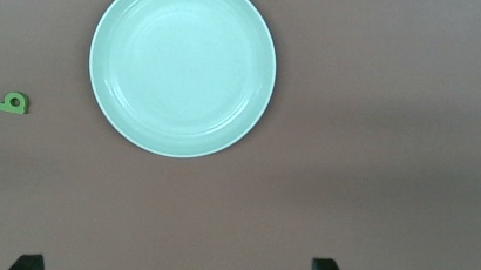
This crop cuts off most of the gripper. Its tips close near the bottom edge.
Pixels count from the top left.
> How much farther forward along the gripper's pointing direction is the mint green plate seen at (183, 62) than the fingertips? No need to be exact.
35 centimeters
